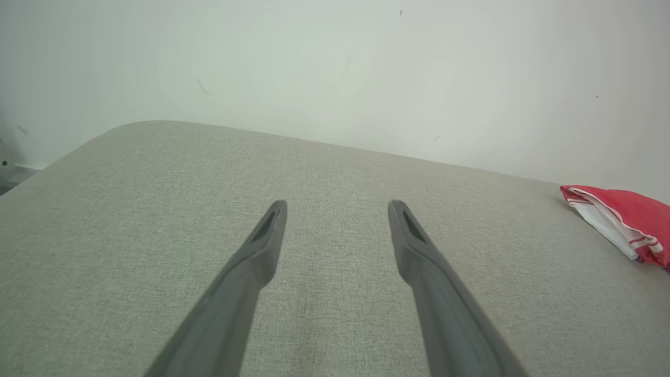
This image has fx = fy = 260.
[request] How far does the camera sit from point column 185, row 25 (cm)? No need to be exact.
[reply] 49
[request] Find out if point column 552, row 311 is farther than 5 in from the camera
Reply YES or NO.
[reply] YES
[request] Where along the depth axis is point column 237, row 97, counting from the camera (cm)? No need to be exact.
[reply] 57
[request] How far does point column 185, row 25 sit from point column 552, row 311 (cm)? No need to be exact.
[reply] 71
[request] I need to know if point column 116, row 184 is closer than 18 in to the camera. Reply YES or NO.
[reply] YES
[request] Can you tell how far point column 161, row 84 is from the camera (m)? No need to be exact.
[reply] 0.55
